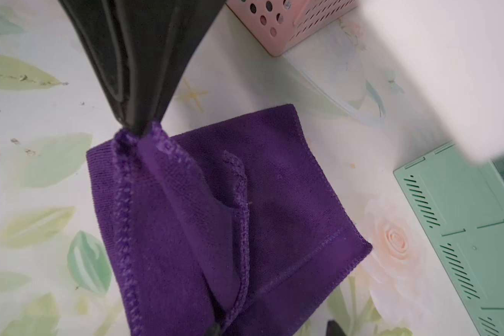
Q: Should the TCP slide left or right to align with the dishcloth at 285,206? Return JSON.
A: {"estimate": "right"}
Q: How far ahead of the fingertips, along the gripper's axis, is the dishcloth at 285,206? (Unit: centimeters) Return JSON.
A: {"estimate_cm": 12.9}
